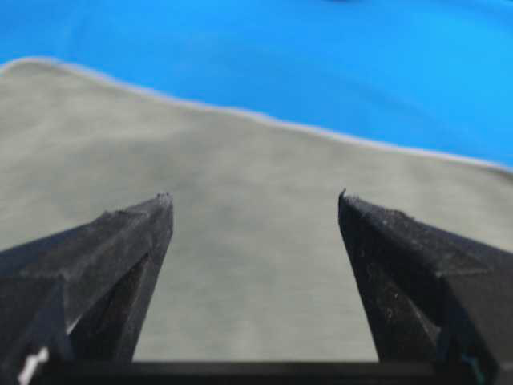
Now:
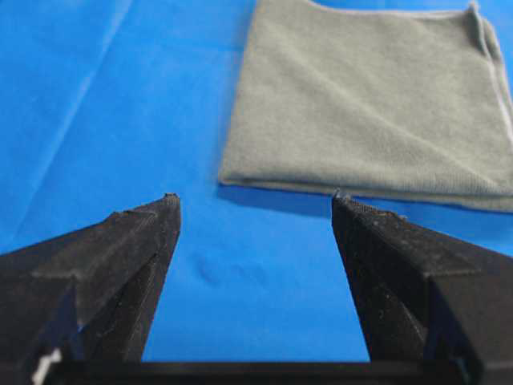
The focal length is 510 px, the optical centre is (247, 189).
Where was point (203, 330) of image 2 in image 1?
out of view
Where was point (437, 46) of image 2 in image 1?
[418, 205]
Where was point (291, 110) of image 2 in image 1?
[235, 306]
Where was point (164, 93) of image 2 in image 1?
hidden
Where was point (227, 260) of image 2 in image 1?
out of view
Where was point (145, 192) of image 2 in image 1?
out of view
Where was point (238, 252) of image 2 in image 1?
out of view
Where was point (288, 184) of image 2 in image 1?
out of view
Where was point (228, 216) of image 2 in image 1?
out of view
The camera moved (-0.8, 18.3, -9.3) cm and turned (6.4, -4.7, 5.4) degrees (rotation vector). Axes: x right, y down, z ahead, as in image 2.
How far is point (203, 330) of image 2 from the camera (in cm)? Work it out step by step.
Match in image 1: out of view, so can't triangulate
Estimated depth ≈ 33.2 cm
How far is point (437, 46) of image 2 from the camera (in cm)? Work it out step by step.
Match in image 1: (418, 205)
Lens distortion: small
Corrected for the turn = (418, 205) rotated by (-6.4, 4.7, -5.4) degrees = (471, 245)
Parallax in y = 245 - 46 = 199 px
Pixels from centre = 245 - 189 = 56 px
Depth = (focal length * move down - pixels from centre * move ahead) / parallax = (510 * 18.3 - 56 * (-9.3)) / 199 = (9333 - (-520.8)) / 199 = 9853.8 / 199 = 49.5 cm
